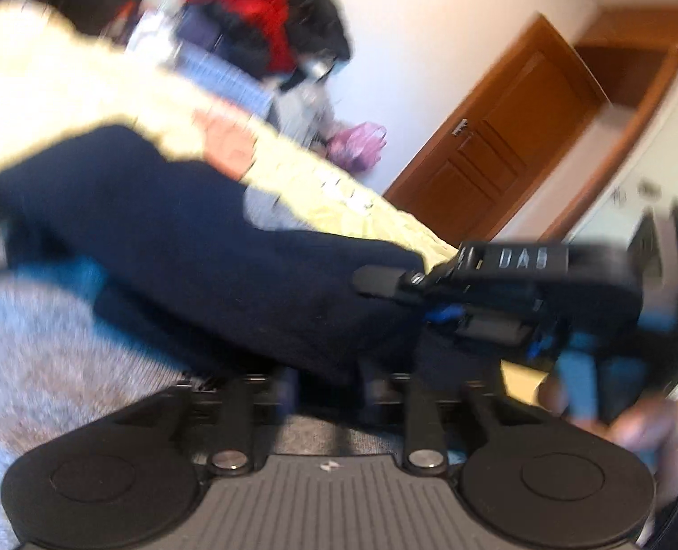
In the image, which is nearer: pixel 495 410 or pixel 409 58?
pixel 495 410

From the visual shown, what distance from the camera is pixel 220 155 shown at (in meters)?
0.301

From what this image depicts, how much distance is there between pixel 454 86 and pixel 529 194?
1.026 m

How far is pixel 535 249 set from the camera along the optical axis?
0.372 ft

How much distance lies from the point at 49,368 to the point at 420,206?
95.18 inches

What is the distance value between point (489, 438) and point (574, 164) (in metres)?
2.739

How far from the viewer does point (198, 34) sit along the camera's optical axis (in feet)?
3.376

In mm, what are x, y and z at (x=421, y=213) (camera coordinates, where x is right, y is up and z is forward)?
(599, 447, 2369)

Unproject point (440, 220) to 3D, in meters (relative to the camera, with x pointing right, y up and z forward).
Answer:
(0.755, 0.404, 2.400)

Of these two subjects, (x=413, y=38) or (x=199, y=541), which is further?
(x=413, y=38)

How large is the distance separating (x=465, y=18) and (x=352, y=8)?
2.493 feet

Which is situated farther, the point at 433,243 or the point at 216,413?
the point at 433,243

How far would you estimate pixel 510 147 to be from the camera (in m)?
2.090

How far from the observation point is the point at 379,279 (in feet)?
0.560

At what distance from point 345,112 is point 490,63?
3.628 feet

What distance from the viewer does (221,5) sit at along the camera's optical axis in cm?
103.3

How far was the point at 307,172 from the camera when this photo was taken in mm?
432

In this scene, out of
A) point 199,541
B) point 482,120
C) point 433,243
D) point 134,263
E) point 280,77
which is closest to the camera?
point 199,541

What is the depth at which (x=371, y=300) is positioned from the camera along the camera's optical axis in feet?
0.571

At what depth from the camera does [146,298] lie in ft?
0.378

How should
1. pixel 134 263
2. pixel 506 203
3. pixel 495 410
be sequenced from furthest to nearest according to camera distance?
pixel 506 203 → pixel 134 263 → pixel 495 410

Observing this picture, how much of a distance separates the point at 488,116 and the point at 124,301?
8.018 feet

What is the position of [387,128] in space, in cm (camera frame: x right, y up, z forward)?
(32.7, 97.9, 206.6)
